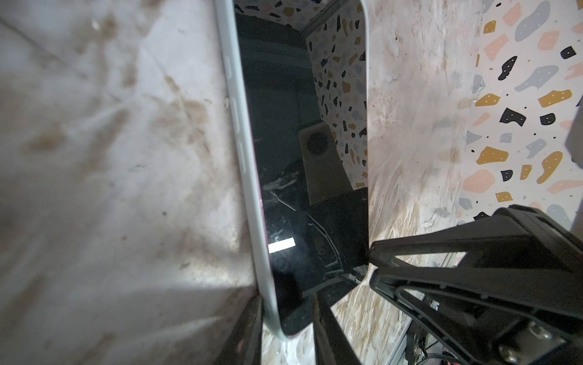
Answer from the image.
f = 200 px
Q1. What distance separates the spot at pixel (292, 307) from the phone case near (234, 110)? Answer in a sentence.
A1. The distance is about 9 cm.

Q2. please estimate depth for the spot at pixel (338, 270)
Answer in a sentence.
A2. Its depth is about 12 cm.

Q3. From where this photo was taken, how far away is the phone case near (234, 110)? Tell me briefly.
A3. 8 cm.

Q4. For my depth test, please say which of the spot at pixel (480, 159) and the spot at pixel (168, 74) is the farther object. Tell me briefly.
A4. The spot at pixel (480, 159), by depth.

